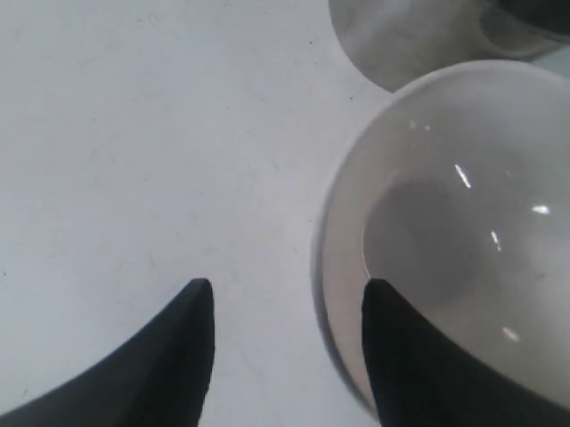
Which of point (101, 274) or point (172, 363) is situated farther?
point (101, 274)

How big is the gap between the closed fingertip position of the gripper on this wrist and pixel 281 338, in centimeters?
4.1

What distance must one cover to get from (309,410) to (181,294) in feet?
0.262

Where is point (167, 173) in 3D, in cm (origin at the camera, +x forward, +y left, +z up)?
(15.2, 4.0, 0.7)

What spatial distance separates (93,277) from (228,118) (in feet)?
0.231

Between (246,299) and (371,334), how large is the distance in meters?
0.057

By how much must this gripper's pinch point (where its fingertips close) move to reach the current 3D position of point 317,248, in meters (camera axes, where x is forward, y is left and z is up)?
(0.039, -0.011, 0.012)

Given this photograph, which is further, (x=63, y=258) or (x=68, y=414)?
(x=63, y=258)

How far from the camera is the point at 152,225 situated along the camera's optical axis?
150mm

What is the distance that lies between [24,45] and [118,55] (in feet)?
0.097

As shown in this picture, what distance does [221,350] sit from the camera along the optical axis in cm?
15.1

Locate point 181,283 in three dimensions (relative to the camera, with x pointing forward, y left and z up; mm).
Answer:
(151, 35, -31)

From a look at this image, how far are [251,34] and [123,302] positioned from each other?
10.5 cm

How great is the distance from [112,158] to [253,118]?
5.0 centimetres

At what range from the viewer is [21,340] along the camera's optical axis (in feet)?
0.462

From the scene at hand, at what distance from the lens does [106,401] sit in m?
0.065

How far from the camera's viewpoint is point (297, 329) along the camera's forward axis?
0.157 m

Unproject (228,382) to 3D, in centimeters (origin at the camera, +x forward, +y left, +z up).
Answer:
(15.1, 1.9, -6.5)

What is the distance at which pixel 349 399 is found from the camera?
158 mm

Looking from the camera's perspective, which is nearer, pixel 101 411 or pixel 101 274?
pixel 101 411

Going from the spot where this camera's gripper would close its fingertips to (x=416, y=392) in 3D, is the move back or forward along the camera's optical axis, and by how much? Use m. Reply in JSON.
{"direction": "back", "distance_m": 0.041}

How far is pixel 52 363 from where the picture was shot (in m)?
0.142

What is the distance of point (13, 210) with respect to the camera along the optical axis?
0.143 meters

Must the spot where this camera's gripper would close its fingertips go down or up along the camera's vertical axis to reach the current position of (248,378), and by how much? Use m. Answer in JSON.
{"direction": "down", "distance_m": 0.032}

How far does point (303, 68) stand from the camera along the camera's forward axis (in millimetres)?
164
